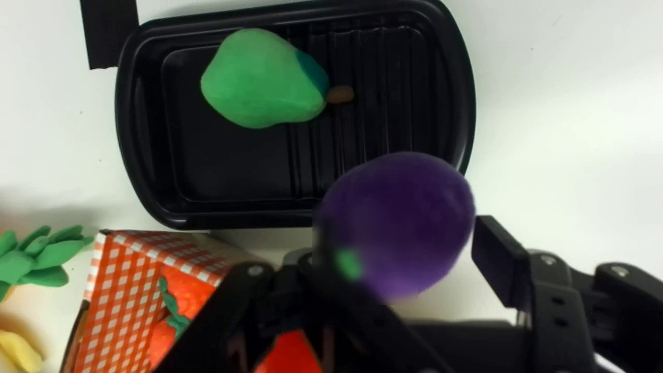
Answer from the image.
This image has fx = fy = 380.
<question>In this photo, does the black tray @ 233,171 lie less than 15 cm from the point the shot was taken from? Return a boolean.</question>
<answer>false</answer>
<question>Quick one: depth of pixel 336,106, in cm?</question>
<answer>about 28.0 cm</answer>
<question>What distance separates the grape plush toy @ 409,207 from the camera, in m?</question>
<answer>about 0.141 m</answer>
